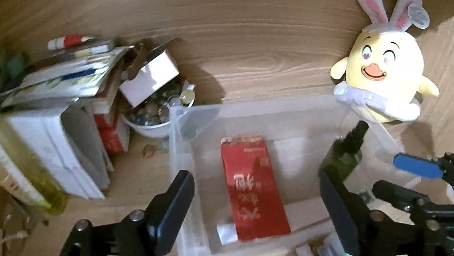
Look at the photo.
How wide must the gripper open to fit around the red packet at (254,199)?
Answer: 5.3cm
